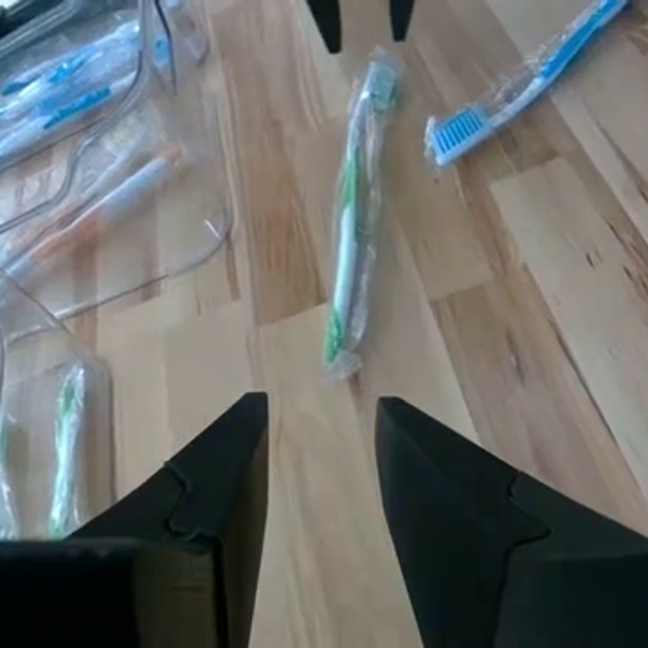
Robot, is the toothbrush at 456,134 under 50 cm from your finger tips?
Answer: yes
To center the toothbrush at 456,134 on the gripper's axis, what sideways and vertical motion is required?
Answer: right: 7.4 cm, up: 4.8 cm
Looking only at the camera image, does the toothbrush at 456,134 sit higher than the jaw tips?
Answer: yes
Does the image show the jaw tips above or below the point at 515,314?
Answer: below
